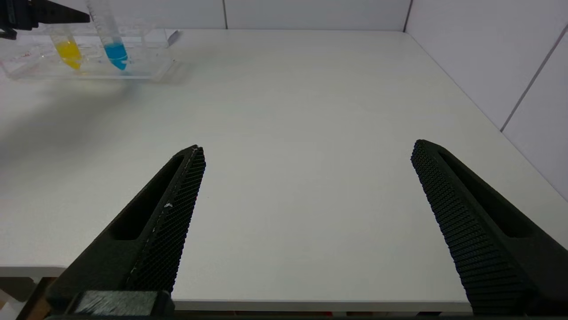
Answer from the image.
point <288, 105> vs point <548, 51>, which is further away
Point <288, 105>

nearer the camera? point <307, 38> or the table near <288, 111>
The table near <288, 111>

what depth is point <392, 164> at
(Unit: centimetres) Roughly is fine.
Approximately 35 cm

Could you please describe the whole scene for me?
A mostly bare white surface stretches out in front of pale panelled walls, with two ridged black gripper fingers in the foreground. At the upper left, a clear rack or tray sits near two clear tubes, one with yellow contents and one with blue. Part of another dark object, which looks like a second gripper, reaches in beside the tubes.

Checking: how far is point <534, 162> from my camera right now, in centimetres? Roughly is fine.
Approximately 33 cm

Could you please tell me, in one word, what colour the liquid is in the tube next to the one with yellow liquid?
Blue

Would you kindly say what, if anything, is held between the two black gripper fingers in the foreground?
Nothing is held between the two foreground fingers; they are open and empty.

